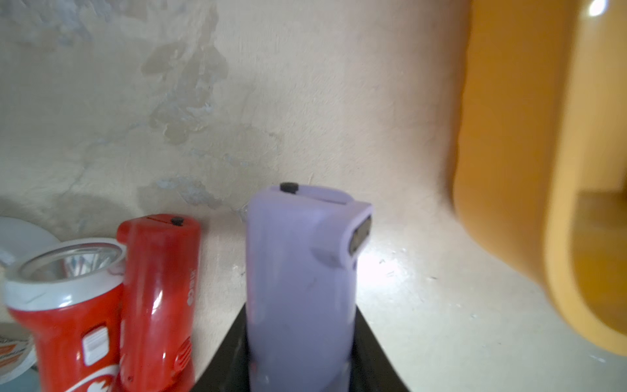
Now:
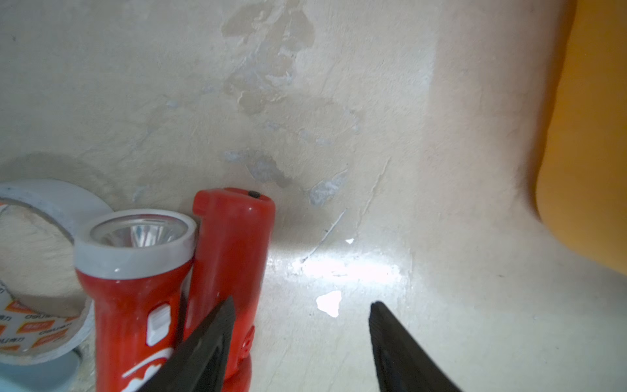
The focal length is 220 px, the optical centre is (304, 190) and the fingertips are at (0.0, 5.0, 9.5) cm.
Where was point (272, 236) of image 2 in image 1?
[204, 256]
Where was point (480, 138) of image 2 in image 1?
[398, 149]
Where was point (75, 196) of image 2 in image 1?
[22, 231]
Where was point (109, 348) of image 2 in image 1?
[48, 371]
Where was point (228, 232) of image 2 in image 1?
[150, 259]
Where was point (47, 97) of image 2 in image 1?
out of view
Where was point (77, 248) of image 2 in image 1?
[5, 287]
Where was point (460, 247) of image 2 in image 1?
[391, 253]
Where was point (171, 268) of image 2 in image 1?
[101, 293]
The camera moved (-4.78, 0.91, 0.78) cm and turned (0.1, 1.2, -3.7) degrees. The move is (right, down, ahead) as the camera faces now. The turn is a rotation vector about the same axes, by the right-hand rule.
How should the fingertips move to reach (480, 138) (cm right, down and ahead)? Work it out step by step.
In image 1: (398, 149)
Lens distortion: small
Corrected for the turn = (398, 149) rotated by (-0.1, -1.2, 3.7) degrees = (395, 156)
Disparity in x = 395 - 480 = -85 px
Pixels from centre = 395 - 304 = 91 px
Depth = (focal length × move right - pixels from centre × move ahead) / disparity = (220 × (-4.78) - 91 × 0.78) / (-85) = (-1051.6 - 70.98) / (-85) = -1122.58 / (-85) = 13.2 cm
Right of the camera ≈ 10.7 cm
Down from the camera ≈ -3.0 cm
Offset = (right, down, depth) - fingertips = (10.7, -3.0, 13.2) - (0.0, 5.0, 9.5) = (10.7, -8.0, 3.7) cm
Between the fingers? no
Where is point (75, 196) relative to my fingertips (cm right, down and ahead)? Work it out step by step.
In image 1: (22, 231)
Lens distortion: small
Corrected for the turn = (22, 231) rotated by (-0.1, -1.2, 3.7) degrees = (7, 214)
Disparity in x = 7 - 75 = -68 px
Pixels from centre = 7 - 304 = -297 px
Depth = (focal length × move right - pixels from centre × move ahead) / disparity = (220 × (-4.78) - (-297) × 0.78) / (-68) = (-1051.6 - (-231.66)) / (-68) = -819.94 / (-68) = 12.1 cm
Right of the camera = (x - centre x) × depth / focal length = (75 - 304) × 12.1 / 220 = -12.6 cm
Down from the camera = (y - centre y) × depth / focal length = (196 - 190) × 12.1 / 220 = 0.3 cm
Offset = (right, down, depth) - fingertips = (-12.6, 0.3, 12.1) - (0.0, 5.0, 9.5) = (-12.6, -4.7, 2.6) cm
Between the fingers? no
